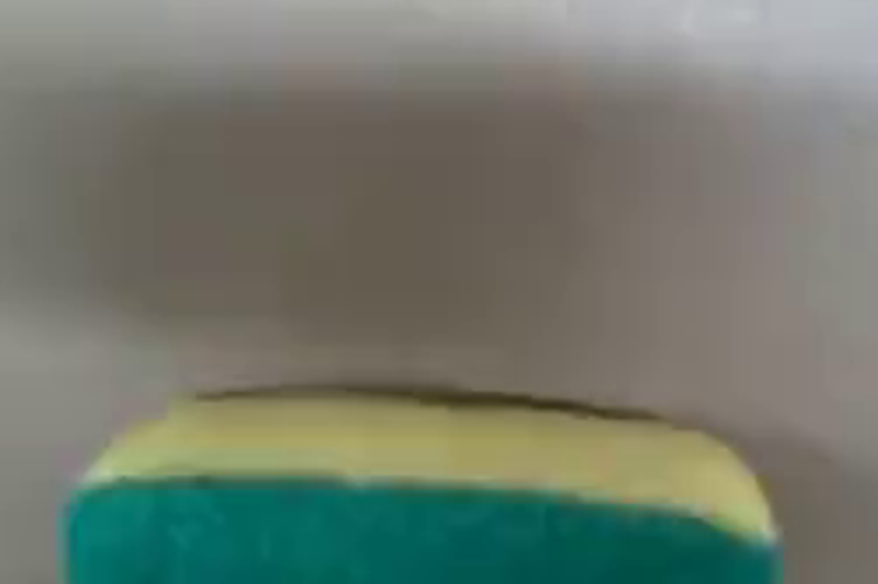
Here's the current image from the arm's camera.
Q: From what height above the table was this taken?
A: approximately 6.0 inches
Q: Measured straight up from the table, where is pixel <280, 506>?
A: approximately 1.5 inches
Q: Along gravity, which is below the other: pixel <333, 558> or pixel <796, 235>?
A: pixel <796, 235>
